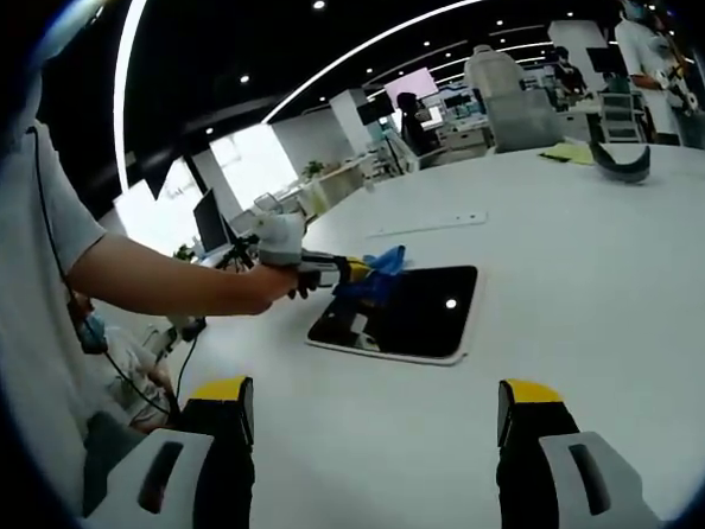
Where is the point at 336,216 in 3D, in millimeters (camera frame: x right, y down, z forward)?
(-63, -188, 966)

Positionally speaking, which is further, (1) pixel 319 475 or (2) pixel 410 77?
(2) pixel 410 77

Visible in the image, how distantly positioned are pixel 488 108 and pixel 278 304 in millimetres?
1561

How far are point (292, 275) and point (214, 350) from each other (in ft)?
1.003

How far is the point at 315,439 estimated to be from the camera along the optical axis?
20.4 cm

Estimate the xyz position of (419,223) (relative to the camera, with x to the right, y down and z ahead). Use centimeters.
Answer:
(15.0, -9.2, 54.2)

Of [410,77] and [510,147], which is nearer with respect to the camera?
[510,147]

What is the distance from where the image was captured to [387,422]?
0.628 ft

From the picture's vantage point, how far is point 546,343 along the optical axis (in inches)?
6.78

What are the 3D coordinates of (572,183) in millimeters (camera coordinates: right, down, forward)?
(482, -186, 371)

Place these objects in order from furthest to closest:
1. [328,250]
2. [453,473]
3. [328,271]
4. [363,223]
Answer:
1. [363,223]
2. [328,250]
3. [328,271]
4. [453,473]

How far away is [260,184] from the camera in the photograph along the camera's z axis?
4848mm

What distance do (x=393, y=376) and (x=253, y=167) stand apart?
5.434 metres

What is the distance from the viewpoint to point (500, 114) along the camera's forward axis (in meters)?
1.121

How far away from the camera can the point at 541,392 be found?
7.2 centimetres

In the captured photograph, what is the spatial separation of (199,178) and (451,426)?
3.804 ft

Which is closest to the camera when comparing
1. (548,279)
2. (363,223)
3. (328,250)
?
(548,279)

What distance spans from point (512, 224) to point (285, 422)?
449 mm

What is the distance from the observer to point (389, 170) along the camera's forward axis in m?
4.761

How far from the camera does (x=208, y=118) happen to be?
3.308m

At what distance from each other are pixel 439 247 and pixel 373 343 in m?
0.219

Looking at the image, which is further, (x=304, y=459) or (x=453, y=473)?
(x=304, y=459)

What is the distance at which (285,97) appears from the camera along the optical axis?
4.146m
